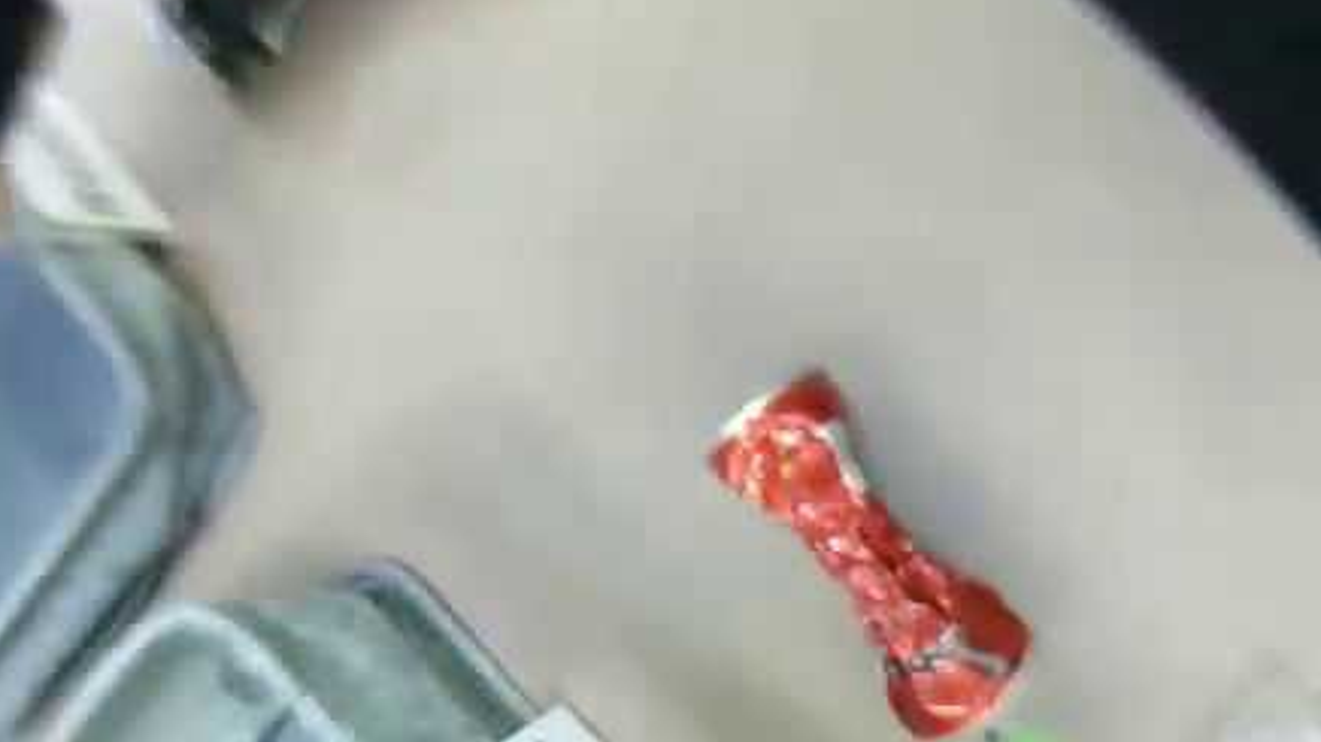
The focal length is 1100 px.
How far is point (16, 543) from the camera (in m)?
0.439
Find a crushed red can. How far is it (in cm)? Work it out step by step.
Position in the image: (952, 643)
Opposite edges: (761, 401), (992, 713)
Span in pixels = √((992 − 761)² + (713 − 401)²) = 388 px
True span ≈ 12.1 cm
Depth = focal length × true span / span in pixels = 1100 × 12.1 / 388 = 34.3 cm
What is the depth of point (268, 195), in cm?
43.6
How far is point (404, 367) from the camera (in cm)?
41.9
